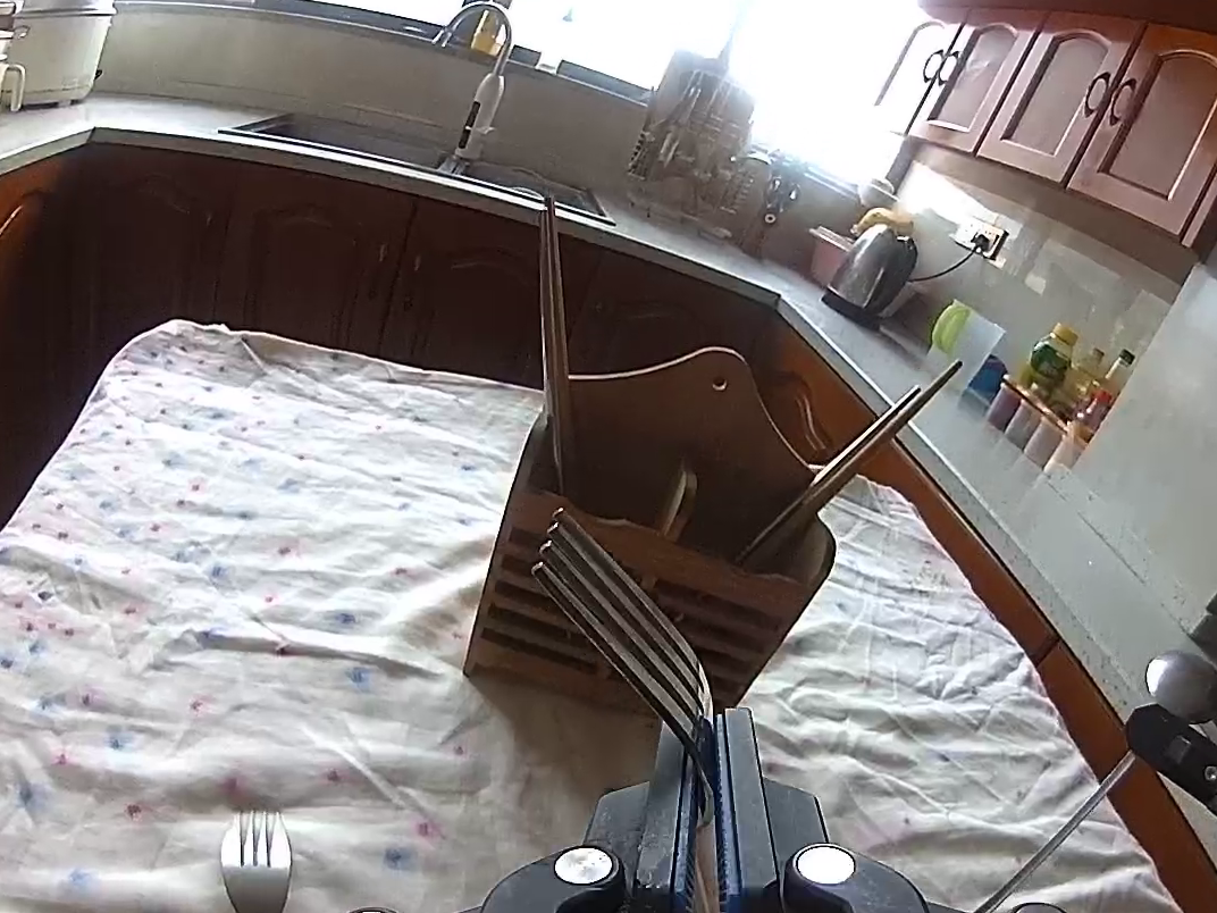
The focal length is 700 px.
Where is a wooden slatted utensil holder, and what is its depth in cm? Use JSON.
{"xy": [696, 455], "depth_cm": 34.8}
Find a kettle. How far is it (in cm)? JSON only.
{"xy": [866, 286], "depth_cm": 141.4}
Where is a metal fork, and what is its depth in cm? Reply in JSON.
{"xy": [254, 849], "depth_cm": 21.4}
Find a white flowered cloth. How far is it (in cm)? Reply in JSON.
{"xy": [229, 599], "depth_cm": 30.4}
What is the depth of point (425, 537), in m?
0.410
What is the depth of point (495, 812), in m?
0.288
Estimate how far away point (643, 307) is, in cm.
128.4
